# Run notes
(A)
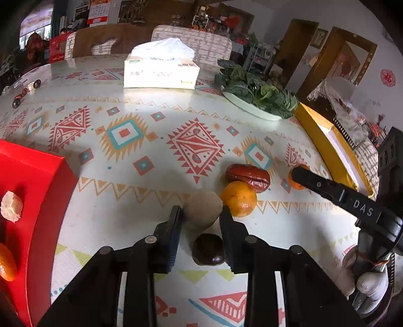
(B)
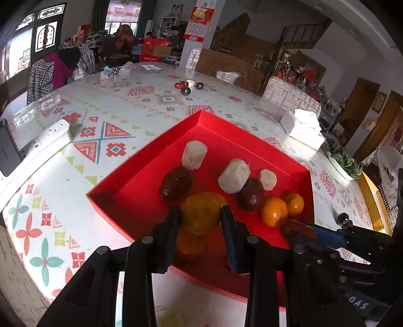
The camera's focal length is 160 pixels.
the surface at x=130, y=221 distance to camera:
13.8 cm
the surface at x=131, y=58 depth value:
237.3 cm
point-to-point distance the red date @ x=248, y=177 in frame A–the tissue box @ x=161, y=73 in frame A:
22.7 cm
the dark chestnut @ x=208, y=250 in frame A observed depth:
9.6 cm
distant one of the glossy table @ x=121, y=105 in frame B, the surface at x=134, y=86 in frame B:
The surface at x=134, y=86 in frame B
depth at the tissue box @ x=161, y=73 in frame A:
22.9 cm
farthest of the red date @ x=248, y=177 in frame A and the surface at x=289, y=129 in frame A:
The surface at x=289, y=129 in frame A
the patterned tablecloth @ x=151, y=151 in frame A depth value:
16.5 cm
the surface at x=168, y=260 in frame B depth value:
6.7 cm
